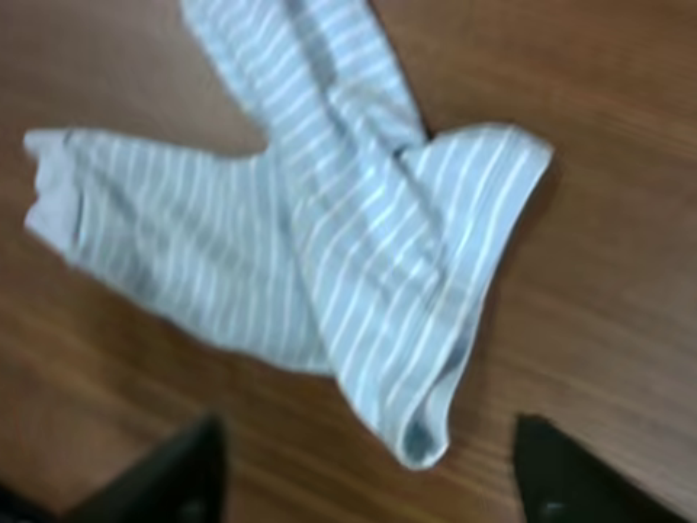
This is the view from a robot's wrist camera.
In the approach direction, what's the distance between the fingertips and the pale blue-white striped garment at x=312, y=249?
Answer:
160 mm
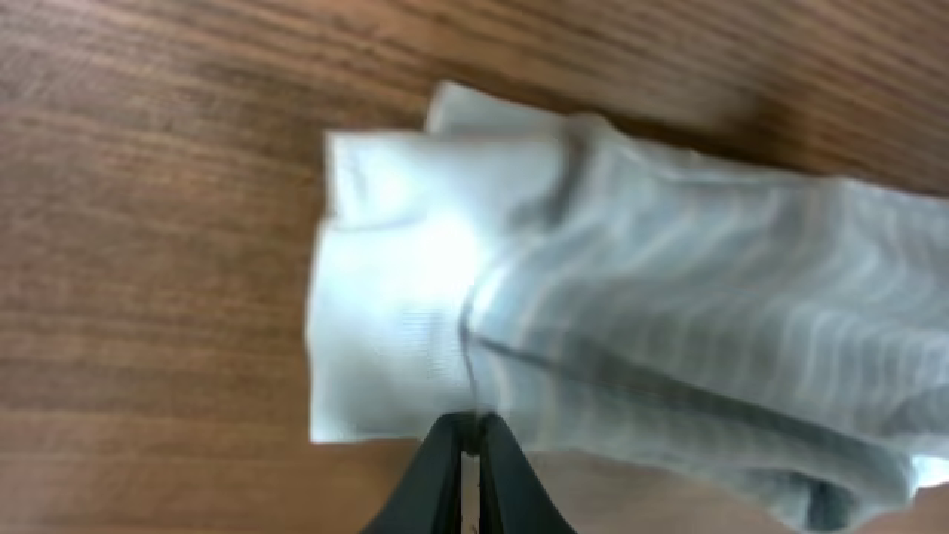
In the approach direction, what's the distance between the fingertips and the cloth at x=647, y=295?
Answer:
30 mm
